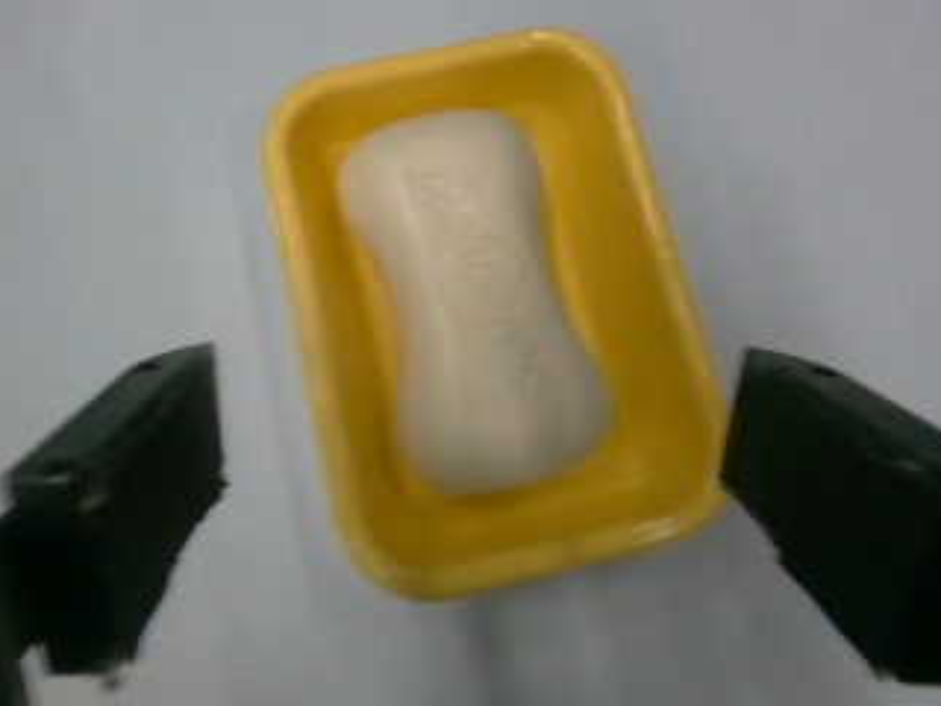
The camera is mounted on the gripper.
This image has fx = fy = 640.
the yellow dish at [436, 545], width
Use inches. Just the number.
3.6
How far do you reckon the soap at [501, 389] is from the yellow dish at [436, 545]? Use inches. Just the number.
1.6
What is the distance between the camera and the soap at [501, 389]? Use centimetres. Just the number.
14.1
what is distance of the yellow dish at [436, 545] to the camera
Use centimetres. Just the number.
15.0
